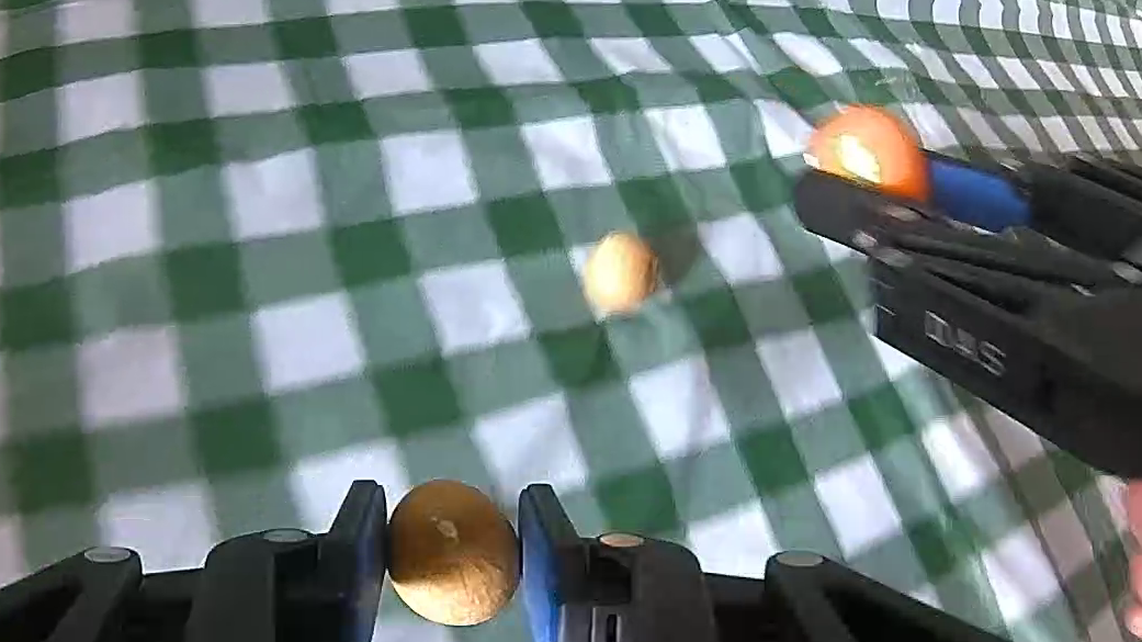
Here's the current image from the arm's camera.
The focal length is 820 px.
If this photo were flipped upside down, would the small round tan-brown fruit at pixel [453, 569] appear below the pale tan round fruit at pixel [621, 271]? no
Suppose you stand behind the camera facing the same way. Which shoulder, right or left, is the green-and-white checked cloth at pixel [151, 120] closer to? left
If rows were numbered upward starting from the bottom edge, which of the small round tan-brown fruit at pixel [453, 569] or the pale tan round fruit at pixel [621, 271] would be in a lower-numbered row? the small round tan-brown fruit
